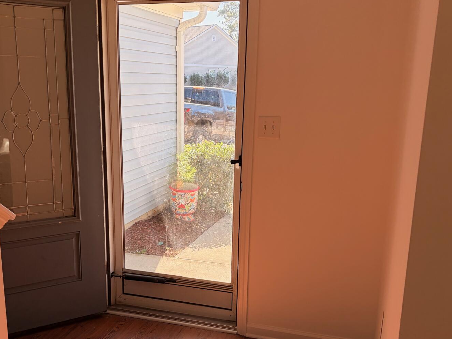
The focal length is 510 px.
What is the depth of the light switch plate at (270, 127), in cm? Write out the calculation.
Opposite edges: (269, 115), (269, 138)
Real size ≈ 12.3 cm
Size in the image = 138 − 115 = 23 px
Depth = focal length × real size ÷ size in the image = 510 × 12.3 ÷ 23 = 272.7 cm
